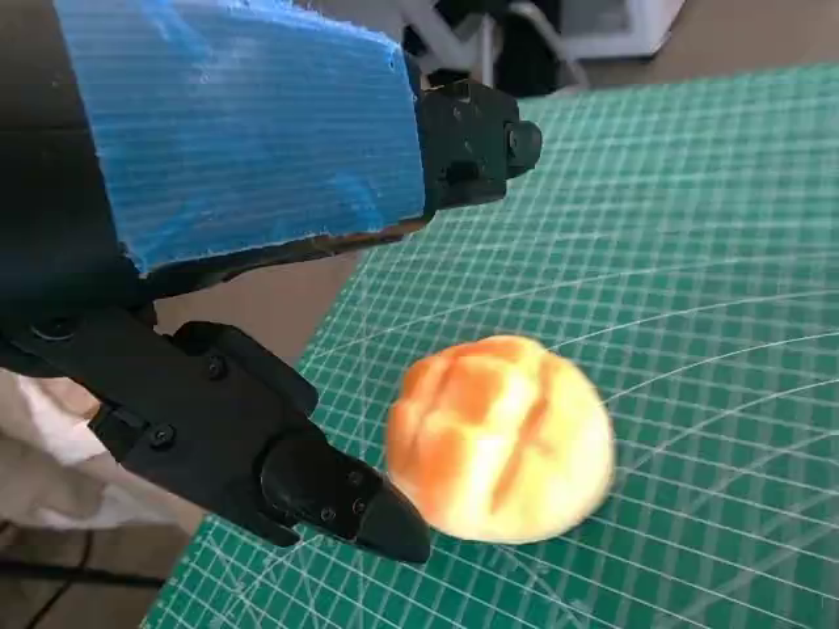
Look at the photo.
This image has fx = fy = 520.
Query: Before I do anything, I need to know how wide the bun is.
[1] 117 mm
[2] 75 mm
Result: 2
